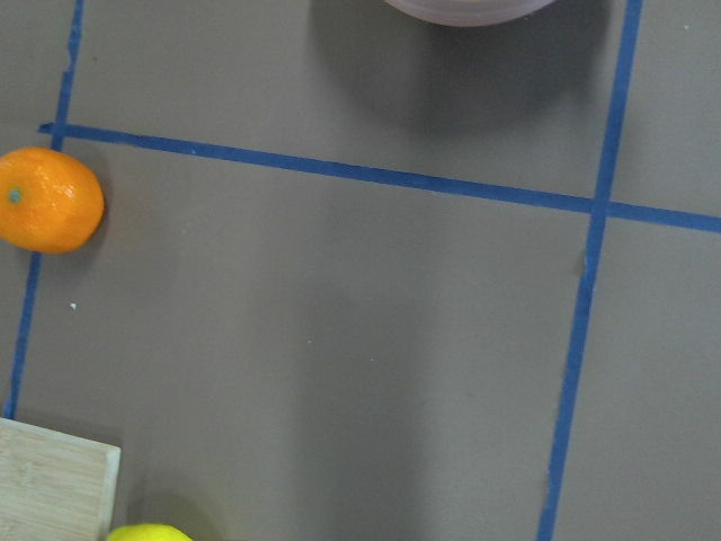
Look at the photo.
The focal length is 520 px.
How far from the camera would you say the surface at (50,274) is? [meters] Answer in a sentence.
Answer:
The depth at the surface at (50,274) is 0.401 m.
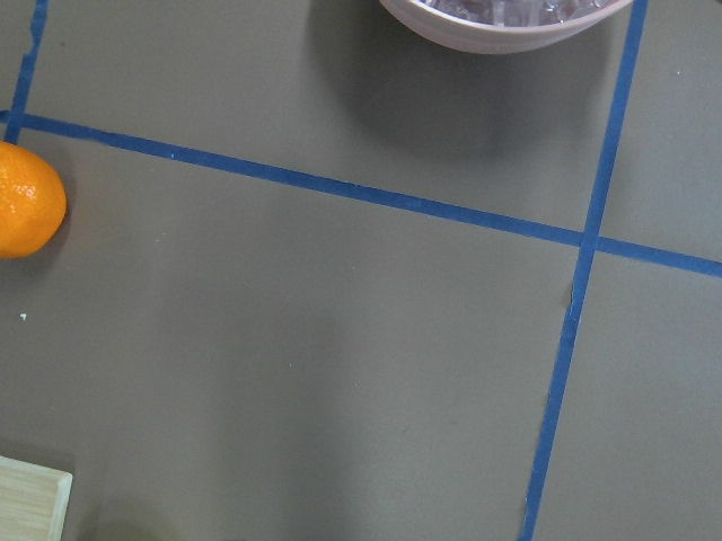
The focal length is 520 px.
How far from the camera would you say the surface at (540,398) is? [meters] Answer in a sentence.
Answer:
The depth at the surface at (540,398) is 0.350 m.
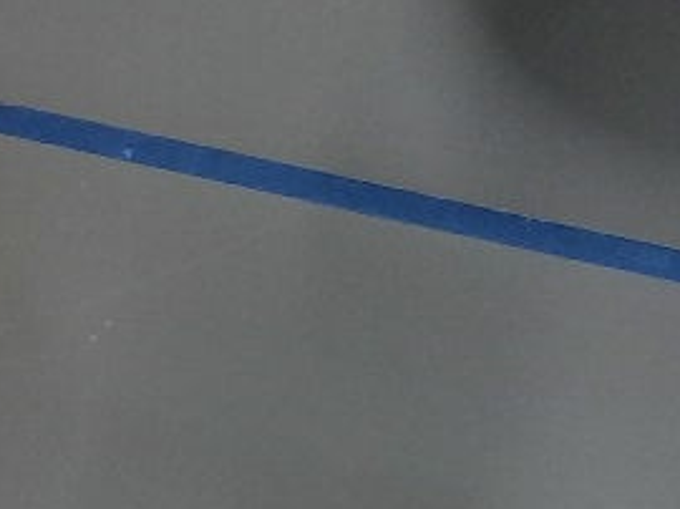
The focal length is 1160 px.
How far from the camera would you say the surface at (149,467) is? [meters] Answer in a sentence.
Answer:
The depth at the surface at (149,467) is 0.369 m.
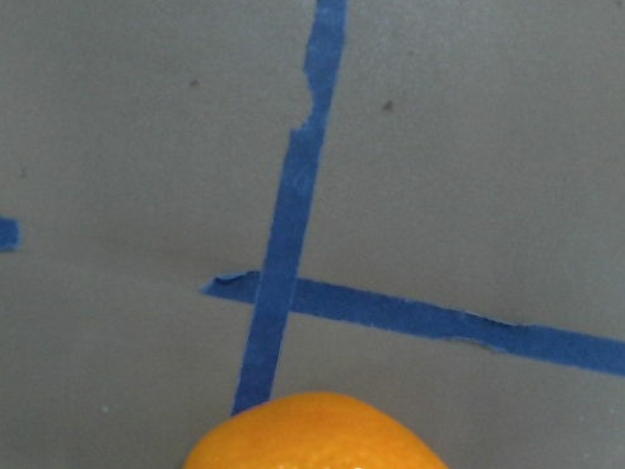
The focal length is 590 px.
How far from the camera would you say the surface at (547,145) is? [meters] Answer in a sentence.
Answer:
The depth at the surface at (547,145) is 0.171 m.
